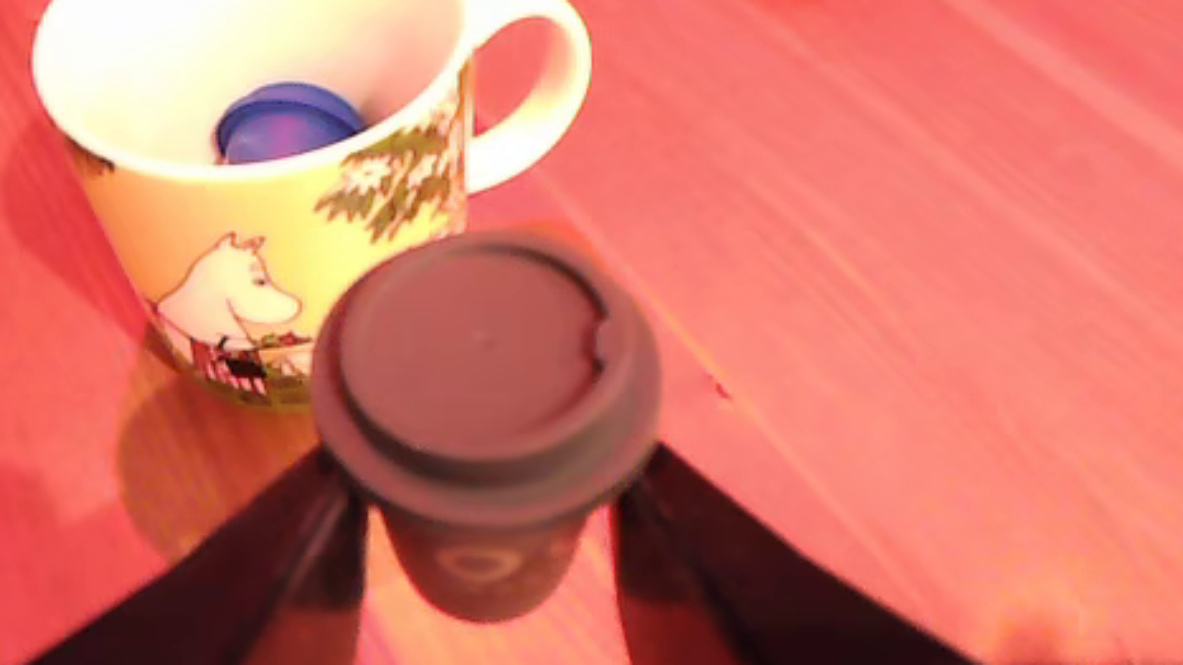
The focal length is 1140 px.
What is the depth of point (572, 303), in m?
0.105
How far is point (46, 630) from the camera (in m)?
0.216
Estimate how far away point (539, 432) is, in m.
0.093
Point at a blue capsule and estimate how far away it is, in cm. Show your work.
Location: (285, 120)
Opposite edges: (213, 137), (349, 103)
Size in pixels = sqrt((349 - 213)^2 + (137 - 103)^2) = 140 px
True size: about 3.1 cm
Depth = focal length * true size / size in pixels = 1140 * 3.1 / 140 = 25.2 cm
